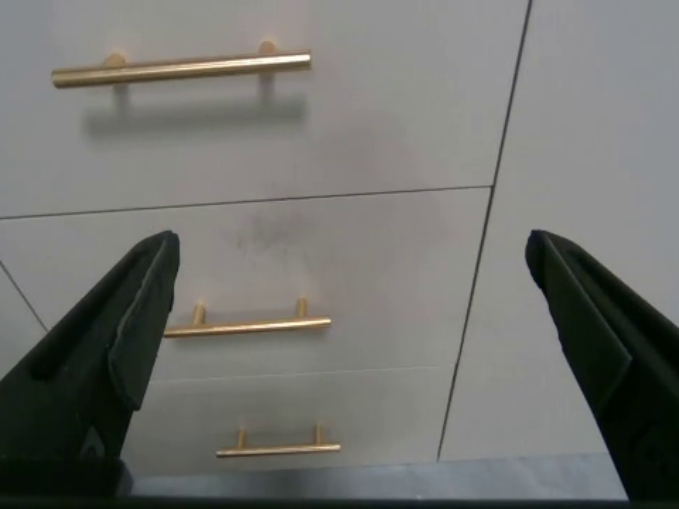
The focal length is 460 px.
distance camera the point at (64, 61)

~0.267m.

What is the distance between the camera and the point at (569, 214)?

~0.401m.

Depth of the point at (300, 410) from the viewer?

~0.584m.

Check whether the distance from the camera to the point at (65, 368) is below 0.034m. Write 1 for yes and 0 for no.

0

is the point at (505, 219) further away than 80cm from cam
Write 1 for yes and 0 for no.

0

